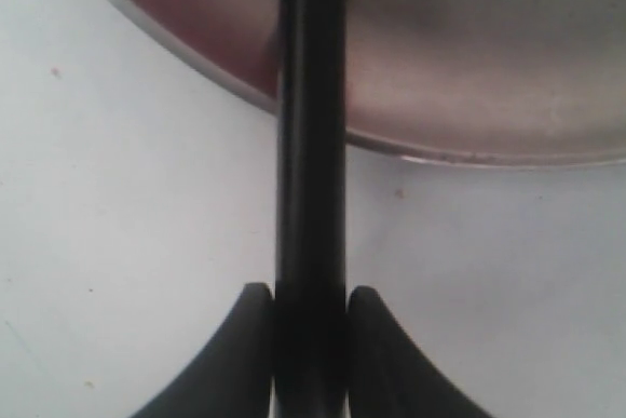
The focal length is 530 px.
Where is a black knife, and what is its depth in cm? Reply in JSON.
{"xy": [311, 194], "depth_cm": 11.2}
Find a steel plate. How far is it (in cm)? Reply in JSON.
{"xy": [505, 66], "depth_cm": 12.8}
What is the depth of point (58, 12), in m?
0.152
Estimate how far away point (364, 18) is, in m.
0.130
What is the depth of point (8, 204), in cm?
16.8
